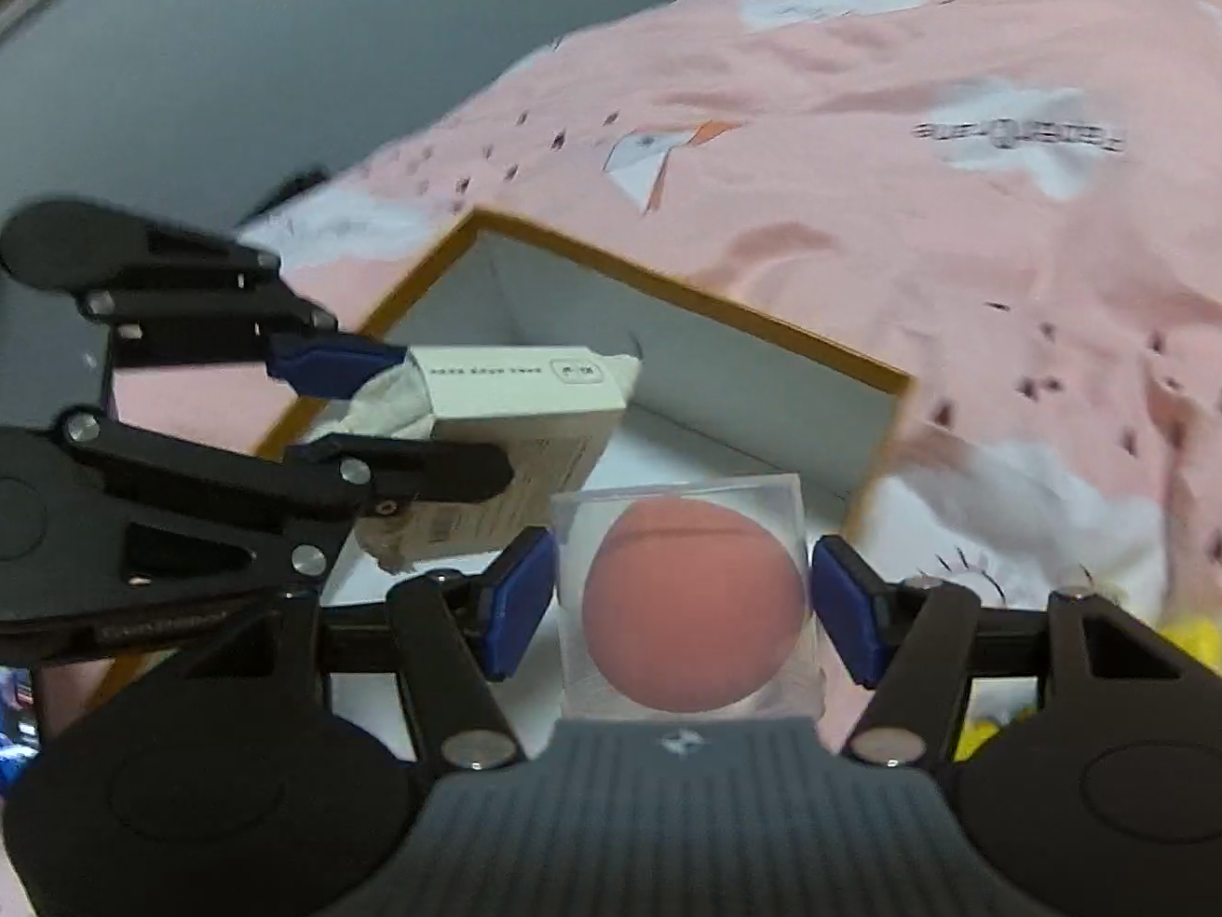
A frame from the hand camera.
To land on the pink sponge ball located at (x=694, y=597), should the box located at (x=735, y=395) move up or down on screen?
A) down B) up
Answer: A)
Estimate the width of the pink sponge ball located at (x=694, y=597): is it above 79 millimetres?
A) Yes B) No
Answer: B)
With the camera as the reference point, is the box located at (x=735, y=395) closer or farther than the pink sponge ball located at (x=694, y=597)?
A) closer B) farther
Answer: B)
